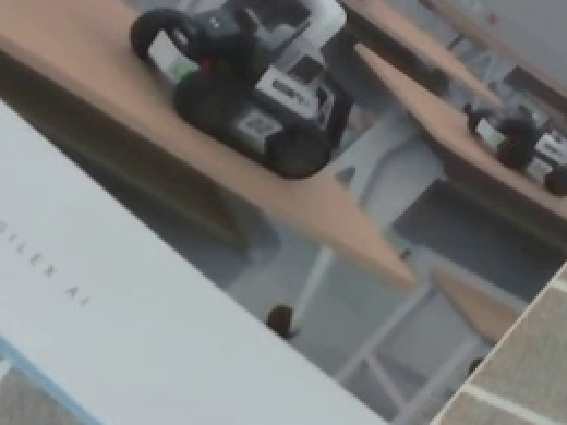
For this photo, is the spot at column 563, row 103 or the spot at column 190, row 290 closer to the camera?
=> The spot at column 190, row 290
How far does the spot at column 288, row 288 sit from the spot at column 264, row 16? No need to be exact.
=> 3 inches
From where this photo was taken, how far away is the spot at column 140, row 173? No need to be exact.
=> 13 inches
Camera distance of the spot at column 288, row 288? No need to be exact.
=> 13 inches
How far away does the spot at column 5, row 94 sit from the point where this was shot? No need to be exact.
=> 13 inches
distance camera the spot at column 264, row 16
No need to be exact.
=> 14 inches
